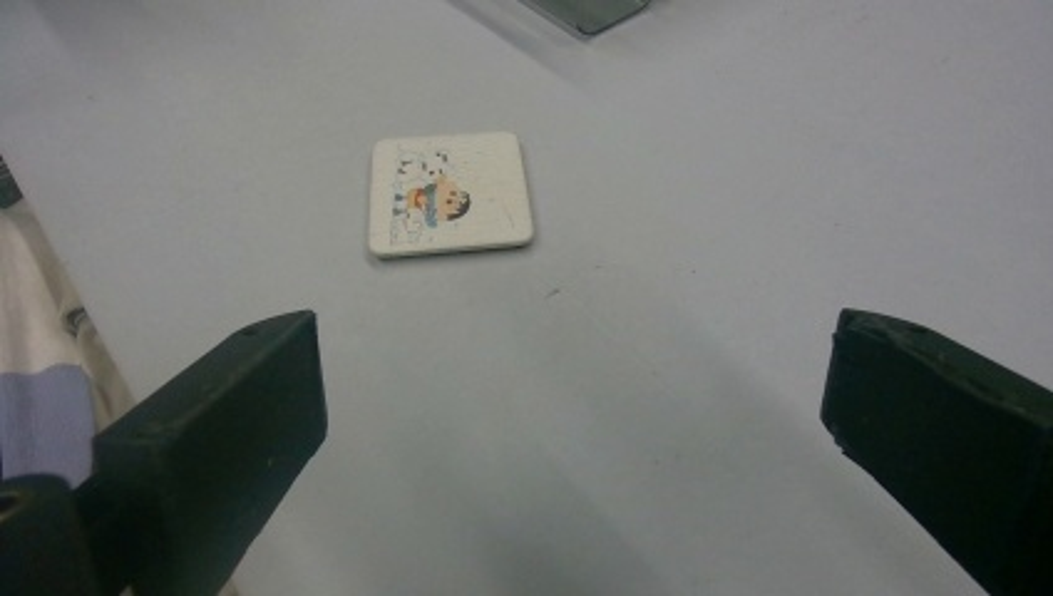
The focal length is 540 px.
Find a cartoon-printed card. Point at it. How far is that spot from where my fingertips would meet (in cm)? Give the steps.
Where the fingertips would meet: pixel (568, 328), depth ~ 11.2 cm
Cartoon-printed card: pixel (448, 192), depth ~ 20.0 cm
Forward = object depth - fingertip depth = 20.0 - 11.2 = 8.8 cm
Right of the fingertips ~ -3.7 cm
Down from the fingertips ~ -4.5 cm
Straight-line distance = sqrt(forward**2 + right**2 + down**2) = sqrt(8.8**2 + (-3.7)**2 + (-4.5)**2) = 10.6 cm
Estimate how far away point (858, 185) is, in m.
0.21
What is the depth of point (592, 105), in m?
0.24
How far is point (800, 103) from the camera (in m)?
0.24
